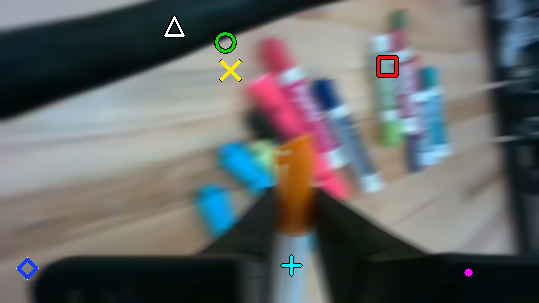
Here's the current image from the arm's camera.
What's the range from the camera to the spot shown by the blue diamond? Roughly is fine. 13 cm
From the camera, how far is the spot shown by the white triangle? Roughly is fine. 18 cm
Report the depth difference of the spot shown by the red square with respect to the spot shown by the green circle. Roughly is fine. 9 cm
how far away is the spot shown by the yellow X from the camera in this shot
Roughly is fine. 20 cm
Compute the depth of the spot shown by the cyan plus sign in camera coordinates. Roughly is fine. 11 cm
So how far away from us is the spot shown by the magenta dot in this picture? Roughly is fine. 4 cm
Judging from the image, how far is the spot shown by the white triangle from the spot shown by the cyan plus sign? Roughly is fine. 16 cm
